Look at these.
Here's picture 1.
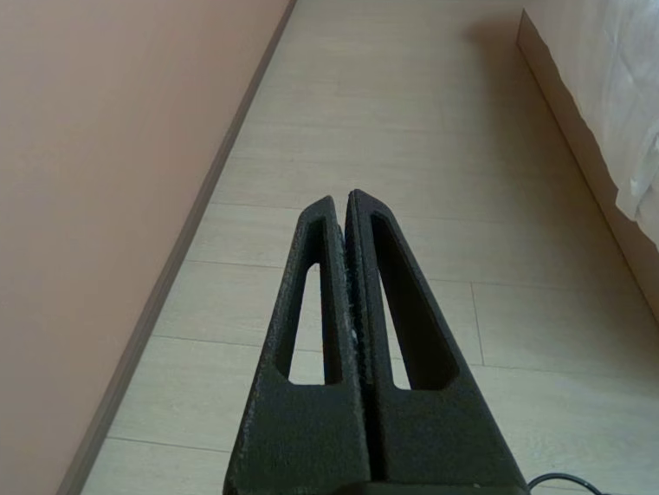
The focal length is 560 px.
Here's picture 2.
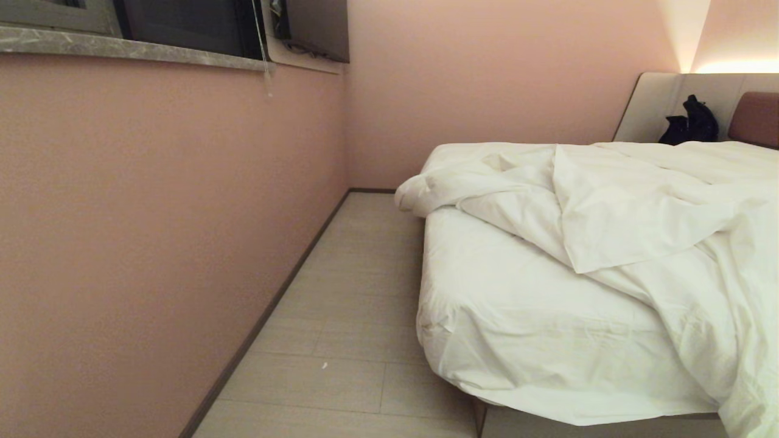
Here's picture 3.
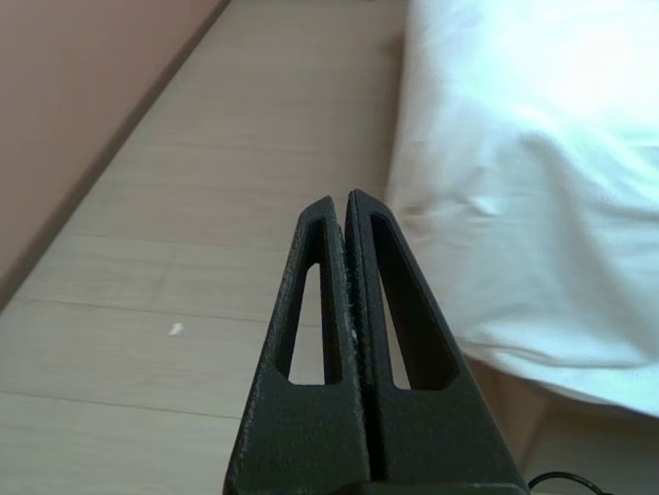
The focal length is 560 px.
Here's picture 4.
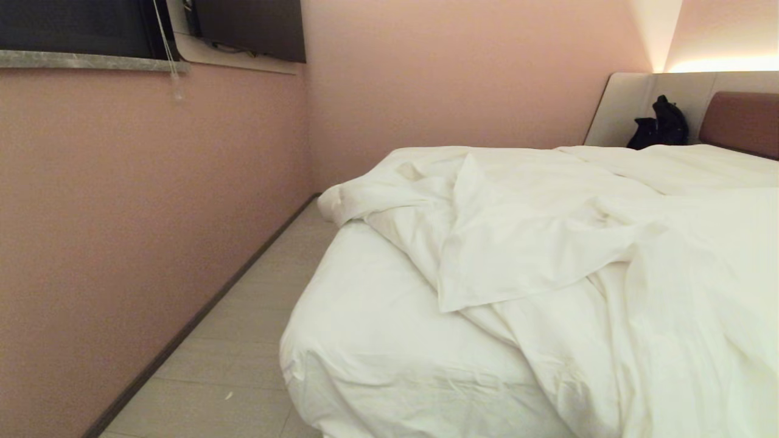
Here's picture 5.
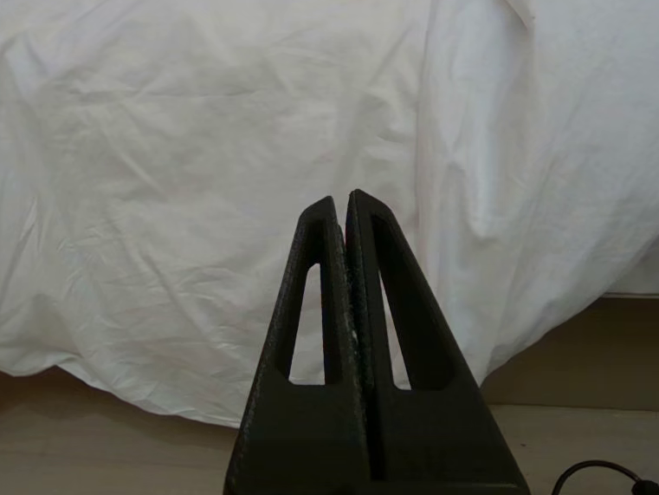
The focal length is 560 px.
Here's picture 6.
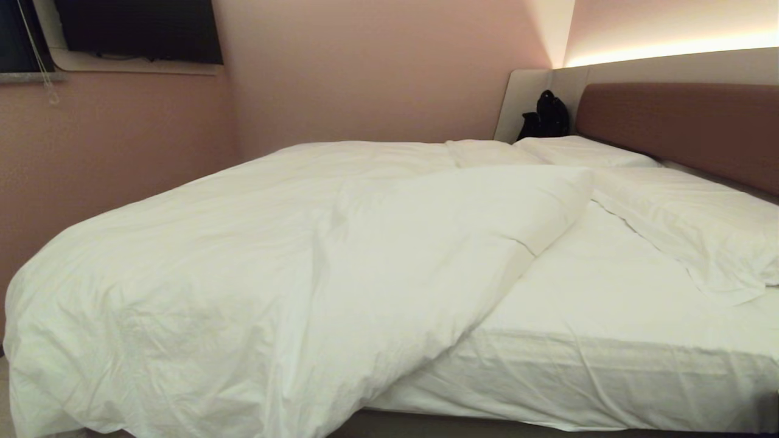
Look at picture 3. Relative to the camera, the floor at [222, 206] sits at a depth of 1.26 m.
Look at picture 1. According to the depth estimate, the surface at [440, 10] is 2.41 m from the camera.
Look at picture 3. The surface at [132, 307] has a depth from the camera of 1.00 m.
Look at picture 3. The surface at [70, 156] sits 1.21 m from the camera.
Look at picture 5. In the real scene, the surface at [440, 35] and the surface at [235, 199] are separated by 0.23 m, point to point.
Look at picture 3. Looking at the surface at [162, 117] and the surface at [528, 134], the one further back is the surface at [162, 117].
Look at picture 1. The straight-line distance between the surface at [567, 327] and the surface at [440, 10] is 1.83 m.
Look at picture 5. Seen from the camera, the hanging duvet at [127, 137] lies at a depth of 0.51 m.
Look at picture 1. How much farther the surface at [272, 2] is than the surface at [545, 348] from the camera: 0.98 m.
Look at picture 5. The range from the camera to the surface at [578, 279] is 0.46 m.
